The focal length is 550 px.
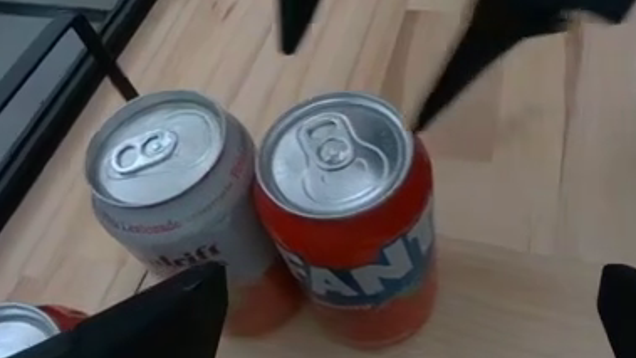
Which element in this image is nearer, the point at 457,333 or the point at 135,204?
the point at 135,204

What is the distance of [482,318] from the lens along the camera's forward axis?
0.264 m

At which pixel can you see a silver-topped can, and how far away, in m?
(173, 200), 0.193 m

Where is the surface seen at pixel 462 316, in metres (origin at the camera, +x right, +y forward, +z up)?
(0.073, 0.267, -0.069)

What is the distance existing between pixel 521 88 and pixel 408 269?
0.253 metres

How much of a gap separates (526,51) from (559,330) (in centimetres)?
24.2

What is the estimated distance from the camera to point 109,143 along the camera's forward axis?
0.211 metres

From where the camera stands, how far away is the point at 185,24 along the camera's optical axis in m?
0.520

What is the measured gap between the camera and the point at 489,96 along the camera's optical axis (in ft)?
1.304

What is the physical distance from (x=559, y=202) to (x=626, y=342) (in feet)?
0.862

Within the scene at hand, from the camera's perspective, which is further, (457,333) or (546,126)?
(546,126)

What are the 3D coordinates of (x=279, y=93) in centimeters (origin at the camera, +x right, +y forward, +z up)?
(-3.0, 44.3, 6.8)

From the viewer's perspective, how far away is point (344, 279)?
0.629 ft

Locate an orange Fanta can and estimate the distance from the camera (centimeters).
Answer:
(344, 217), 17.2 centimeters

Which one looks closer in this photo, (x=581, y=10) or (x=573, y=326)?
(x=581, y=10)

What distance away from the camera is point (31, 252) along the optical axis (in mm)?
400

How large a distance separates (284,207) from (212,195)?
0.107 ft

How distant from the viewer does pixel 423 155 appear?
0.187 meters

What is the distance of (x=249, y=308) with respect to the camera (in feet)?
0.839
